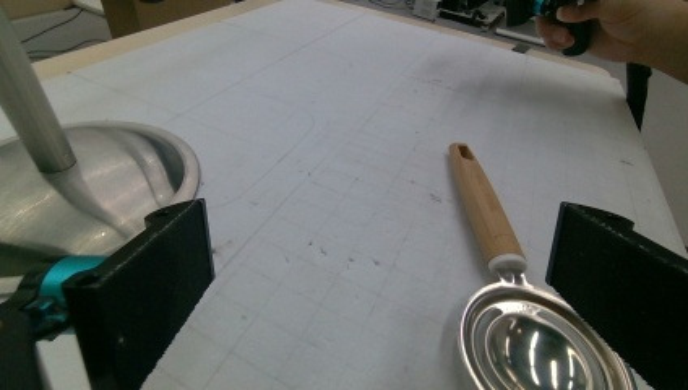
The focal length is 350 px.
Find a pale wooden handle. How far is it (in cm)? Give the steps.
Pixel: (494, 231)
Opposite edges: (466, 208), (497, 197)
Size in the image = √((497 - 466)² + (208 - 197)²) = 33 px
Actual size ≈ 2.0 cm
Distance = focal length · actual size / size in the image = 350 · 2.0 / 33 = 21.2 cm
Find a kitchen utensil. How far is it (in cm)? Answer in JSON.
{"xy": [531, 346], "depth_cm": 16.1}
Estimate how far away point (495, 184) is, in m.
0.26
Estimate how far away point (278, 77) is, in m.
0.36
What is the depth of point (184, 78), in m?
0.33
